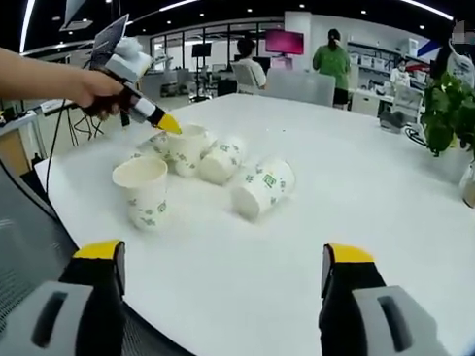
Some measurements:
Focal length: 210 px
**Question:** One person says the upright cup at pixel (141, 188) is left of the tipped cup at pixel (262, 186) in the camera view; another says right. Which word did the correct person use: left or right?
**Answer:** Left

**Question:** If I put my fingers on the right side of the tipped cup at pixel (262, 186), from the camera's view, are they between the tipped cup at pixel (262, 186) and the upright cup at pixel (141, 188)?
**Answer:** No

